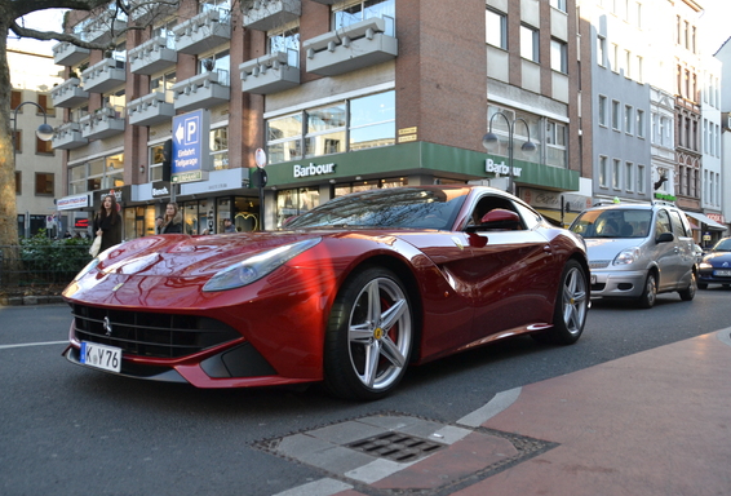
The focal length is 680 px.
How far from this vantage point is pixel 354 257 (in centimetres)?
381

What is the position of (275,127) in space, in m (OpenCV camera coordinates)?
(-3.71, -4.98, 28.17)

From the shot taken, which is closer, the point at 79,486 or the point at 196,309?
the point at 79,486

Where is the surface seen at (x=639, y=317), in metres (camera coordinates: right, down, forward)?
(3.66, 0.92, 9.16)

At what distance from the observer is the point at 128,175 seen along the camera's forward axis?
36.5 m

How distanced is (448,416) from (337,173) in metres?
21.3

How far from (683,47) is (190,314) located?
48.1 metres

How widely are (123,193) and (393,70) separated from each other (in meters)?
19.2

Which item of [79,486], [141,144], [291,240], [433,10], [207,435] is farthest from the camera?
[141,144]

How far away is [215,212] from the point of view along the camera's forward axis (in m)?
31.9

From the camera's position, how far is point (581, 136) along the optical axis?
105 ft

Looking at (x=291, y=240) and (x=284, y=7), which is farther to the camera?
(x=284, y=7)

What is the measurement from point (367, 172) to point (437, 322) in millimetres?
19542

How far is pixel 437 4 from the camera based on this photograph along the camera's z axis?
2339 centimetres

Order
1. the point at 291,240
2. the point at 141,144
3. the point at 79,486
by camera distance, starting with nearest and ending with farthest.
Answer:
the point at 79,486 → the point at 291,240 → the point at 141,144

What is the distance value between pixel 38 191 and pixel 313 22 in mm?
33757

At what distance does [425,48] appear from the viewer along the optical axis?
2272 cm

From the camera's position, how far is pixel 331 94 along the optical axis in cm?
2545

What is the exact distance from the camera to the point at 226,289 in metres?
3.41

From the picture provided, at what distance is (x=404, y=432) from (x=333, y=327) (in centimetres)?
68

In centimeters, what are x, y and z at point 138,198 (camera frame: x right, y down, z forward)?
(-1178, -258, 3538)

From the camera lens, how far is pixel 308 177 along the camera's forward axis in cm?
2588

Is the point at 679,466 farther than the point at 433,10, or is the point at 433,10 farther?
the point at 433,10
